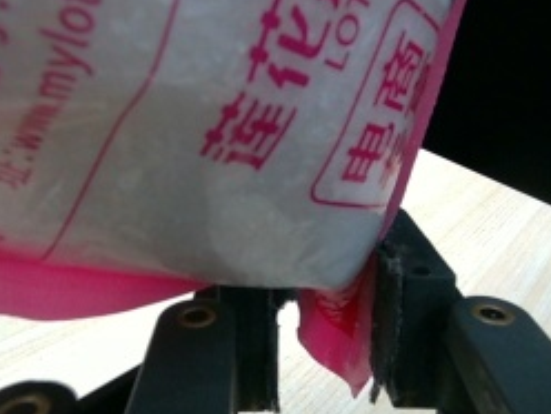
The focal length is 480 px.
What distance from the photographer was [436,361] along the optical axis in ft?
0.262

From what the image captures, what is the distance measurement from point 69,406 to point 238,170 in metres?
0.035

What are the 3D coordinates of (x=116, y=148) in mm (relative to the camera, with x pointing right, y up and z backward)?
(-19, 7, -58)

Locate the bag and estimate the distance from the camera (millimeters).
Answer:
(138, 105), 56 millimeters

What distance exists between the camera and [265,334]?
7.9 cm

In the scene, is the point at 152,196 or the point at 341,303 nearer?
the point at 152,196

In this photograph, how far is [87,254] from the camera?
0.068 m

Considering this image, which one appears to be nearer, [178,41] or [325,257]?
[178,41]

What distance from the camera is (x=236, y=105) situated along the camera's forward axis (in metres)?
0.058

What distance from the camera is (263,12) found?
5.5 cm

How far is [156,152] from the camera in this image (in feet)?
0.196

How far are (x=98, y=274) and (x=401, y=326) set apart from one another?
0.157 ft

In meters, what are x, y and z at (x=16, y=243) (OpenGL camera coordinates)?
(-0.034, -0.005, -0.064)

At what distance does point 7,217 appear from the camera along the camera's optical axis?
0.061 meters

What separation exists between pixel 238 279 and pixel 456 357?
0.034m

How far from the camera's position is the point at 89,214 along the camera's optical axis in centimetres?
6.3

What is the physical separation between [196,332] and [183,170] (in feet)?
0.076
